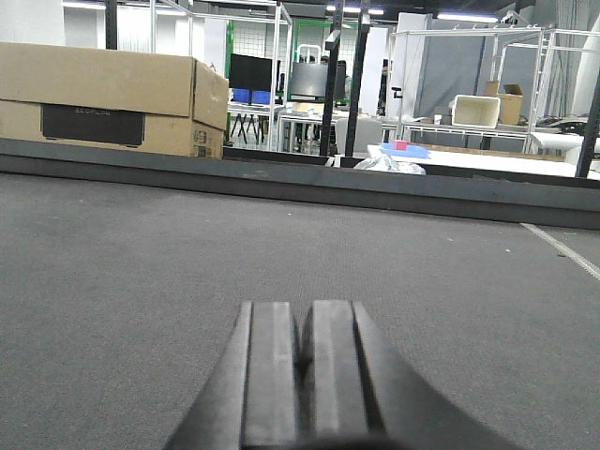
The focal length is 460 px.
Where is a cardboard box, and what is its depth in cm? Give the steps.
Location: (122, 100)
Endpoints: (107, 147), (116, 52)
Span in the image = sqrt((116 - 107)^2 + (147 - 52)^2) = 95 px
Actual span ≈ 20.3 cm
Distance from the camera = focal length * actual span / span in the image = 460 * 20.3 / 95 = 98.3 cm
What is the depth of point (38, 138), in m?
1.04
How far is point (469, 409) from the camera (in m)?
0.38
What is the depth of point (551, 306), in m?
0.58
